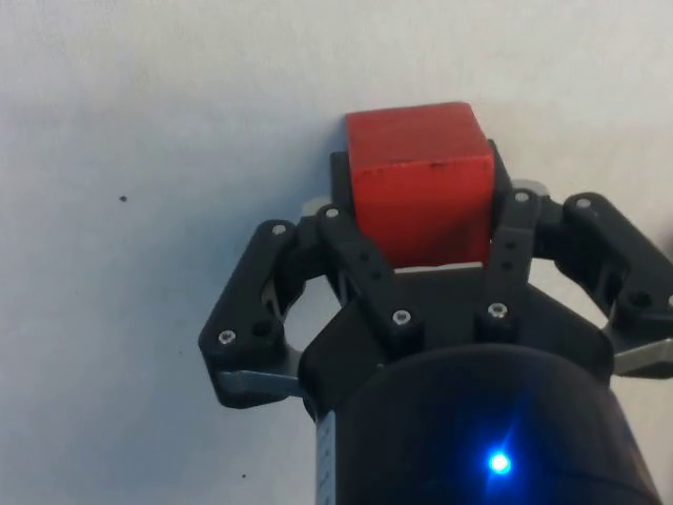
[INFO] lens-to-spot at column 166, row 455 distance: 35.3 cm
[INFO] Euclidean distance the spot at column 166, row 455 to the spot at column 327, row 65: 22.9 cm
[INFO] estimated depth of the spot at column 52, row 219: 26.7 cm
[INFO] direct distance the spot at column 583, row 67–the spot at column 138, row 83: 17.1 cm
[INFO] depth to the spot at column 138, row 83: 24.0 cm
